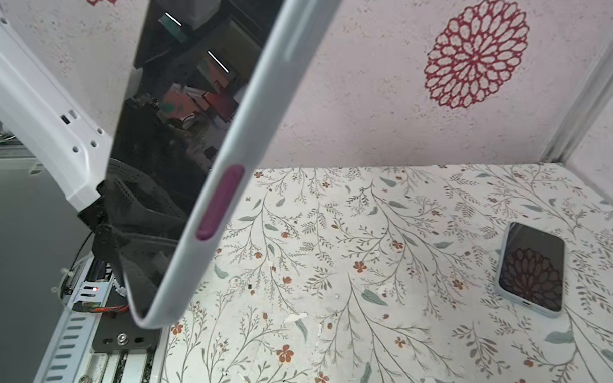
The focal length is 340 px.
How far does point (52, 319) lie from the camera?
350 millimetres

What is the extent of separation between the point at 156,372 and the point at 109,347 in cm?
5.8

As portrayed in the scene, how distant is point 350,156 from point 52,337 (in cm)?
58.9

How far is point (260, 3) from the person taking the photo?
6.4 centimetres

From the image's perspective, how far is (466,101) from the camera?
27.73 inches

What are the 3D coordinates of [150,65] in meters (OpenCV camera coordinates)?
(-0.047, -0.035, 0.100)

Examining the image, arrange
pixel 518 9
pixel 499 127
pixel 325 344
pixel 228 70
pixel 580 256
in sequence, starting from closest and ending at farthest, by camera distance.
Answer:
pixel 228 70 < pixel 325 344 < pixel 580 256 < pixel 518 9 < pixel 499 127

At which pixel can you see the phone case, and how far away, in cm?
(260, 116), 6.6 cm

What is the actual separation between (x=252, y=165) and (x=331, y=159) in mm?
663

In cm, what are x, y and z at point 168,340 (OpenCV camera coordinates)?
(-15.8, 15.9, 35.3)

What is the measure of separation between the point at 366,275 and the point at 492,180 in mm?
346

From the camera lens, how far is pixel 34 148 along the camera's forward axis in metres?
0.285

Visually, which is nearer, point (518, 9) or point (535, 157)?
point (518, 9)

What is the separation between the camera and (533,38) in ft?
2.159

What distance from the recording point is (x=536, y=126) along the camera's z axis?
76.0cm

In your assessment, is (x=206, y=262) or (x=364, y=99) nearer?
(x=206, y=262)

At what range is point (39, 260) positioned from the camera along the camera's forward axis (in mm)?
413

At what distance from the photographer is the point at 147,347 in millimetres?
333
